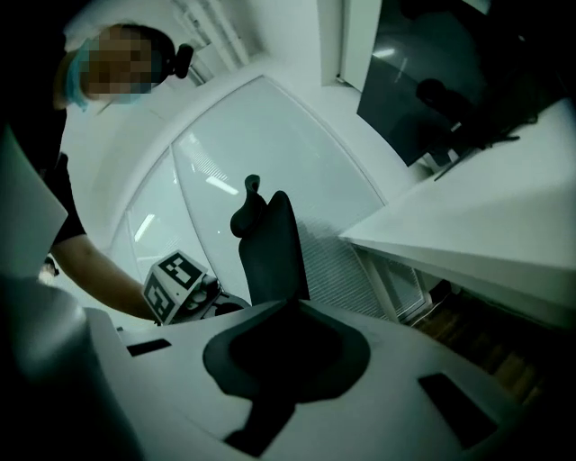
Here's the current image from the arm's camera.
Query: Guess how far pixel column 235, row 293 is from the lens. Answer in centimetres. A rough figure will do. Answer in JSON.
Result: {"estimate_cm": 90}
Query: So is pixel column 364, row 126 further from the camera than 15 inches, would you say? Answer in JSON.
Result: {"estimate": true}
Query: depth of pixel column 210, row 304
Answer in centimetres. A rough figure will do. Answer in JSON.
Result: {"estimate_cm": 18}
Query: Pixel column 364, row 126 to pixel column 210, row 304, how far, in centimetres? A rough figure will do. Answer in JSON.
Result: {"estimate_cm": 122}
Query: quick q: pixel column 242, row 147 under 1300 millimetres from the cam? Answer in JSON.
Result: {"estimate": true}
